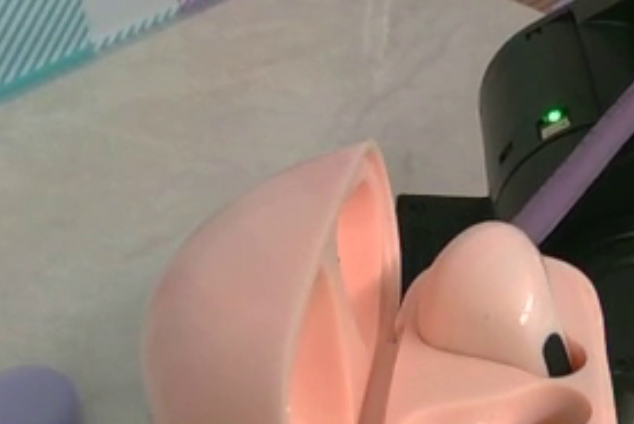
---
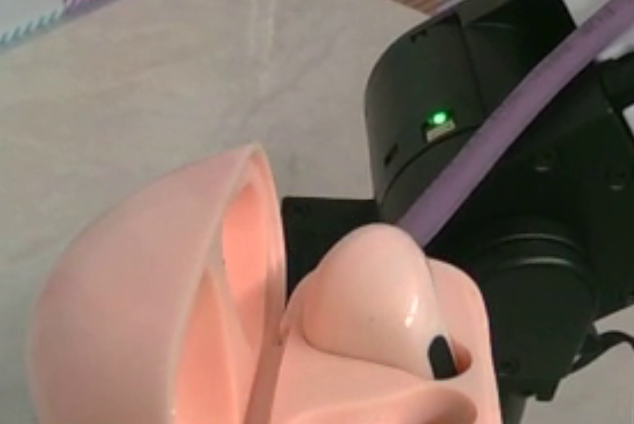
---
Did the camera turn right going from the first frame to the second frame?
yes
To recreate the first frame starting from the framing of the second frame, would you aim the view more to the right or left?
left
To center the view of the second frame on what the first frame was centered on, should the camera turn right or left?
left
